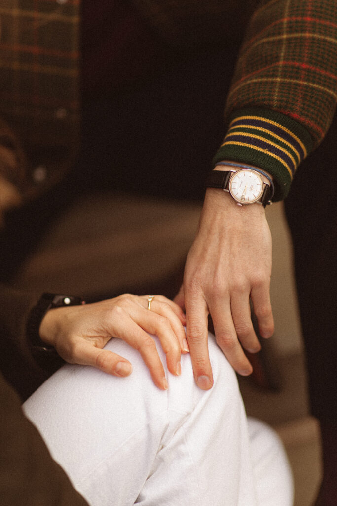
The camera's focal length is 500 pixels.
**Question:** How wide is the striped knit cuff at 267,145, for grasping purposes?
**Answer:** 80 mm.

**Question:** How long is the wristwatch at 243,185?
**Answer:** 67 mm.

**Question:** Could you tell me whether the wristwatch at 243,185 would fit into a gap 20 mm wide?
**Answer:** No.

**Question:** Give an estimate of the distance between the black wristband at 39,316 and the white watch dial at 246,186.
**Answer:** 242 mm.

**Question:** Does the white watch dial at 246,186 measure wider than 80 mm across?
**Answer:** No.

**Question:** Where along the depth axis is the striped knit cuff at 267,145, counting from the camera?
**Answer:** 500 mm.

